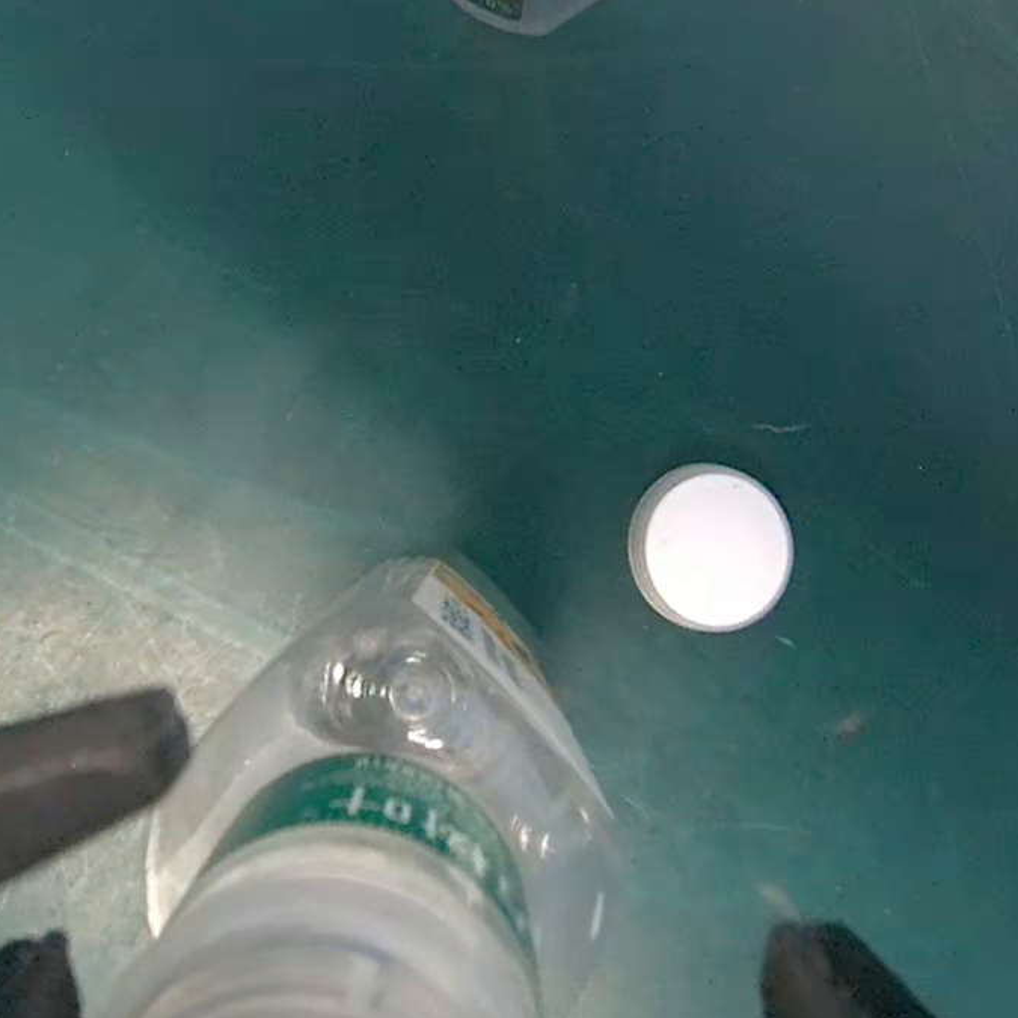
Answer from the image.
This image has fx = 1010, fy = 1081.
Q1. is the white cap at <708, 522> thinner than 60 millimetres across
Write 1 for yes and 0 for no.
A1. 1

Q2. What depth would a depth sensor at the camera report for the white cap at <708, 522>, in millimeters? Digits only.
A2. 266

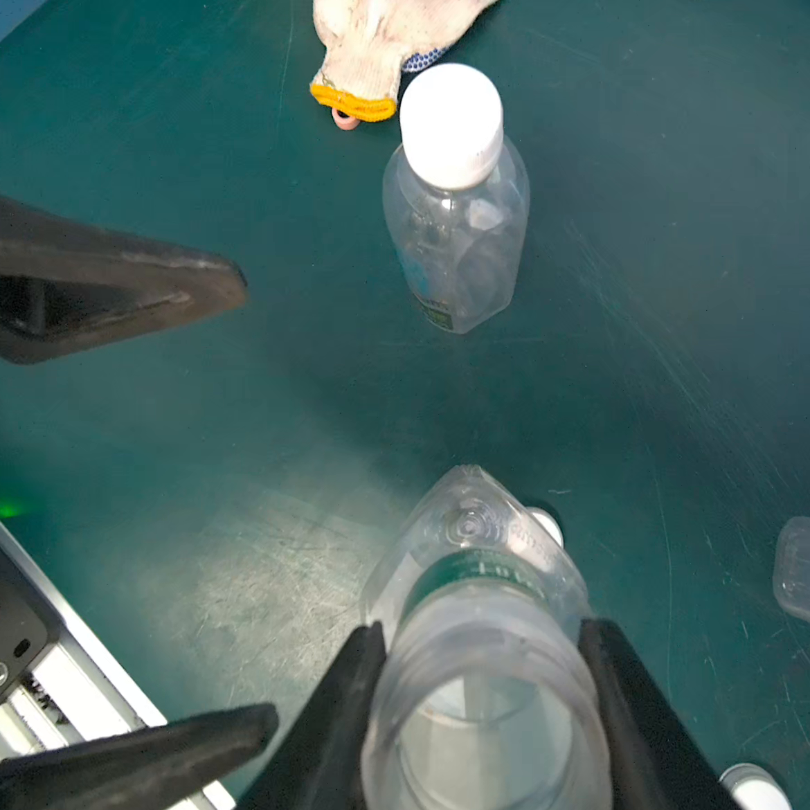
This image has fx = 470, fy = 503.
Q3. What depth would a depth sensor at the camera report for the white cap at <450, 116>, in millimeters? Digits only.
A3. 177

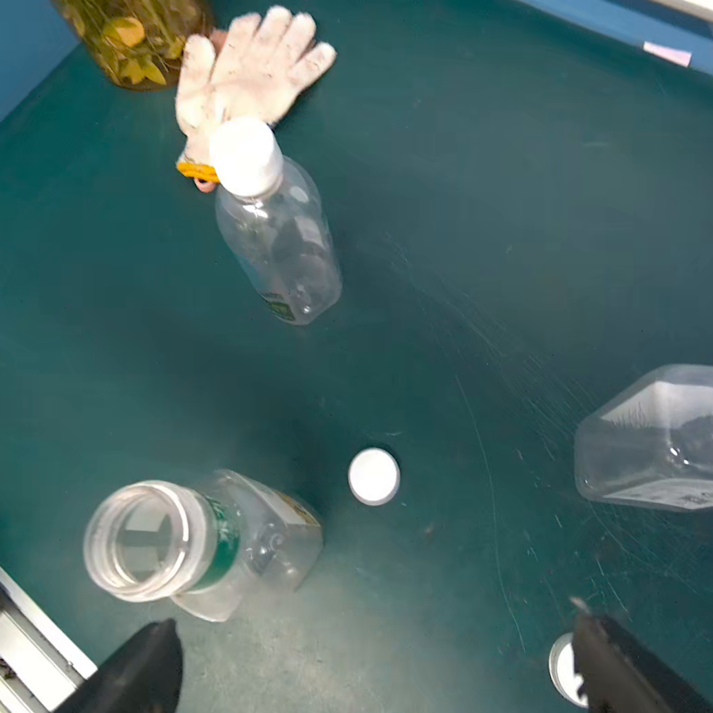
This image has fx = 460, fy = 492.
Q4. What depth would a depth sensor at the camera report for the small cap at <376, 474>, in millimeters? Digits only.
A4. 364

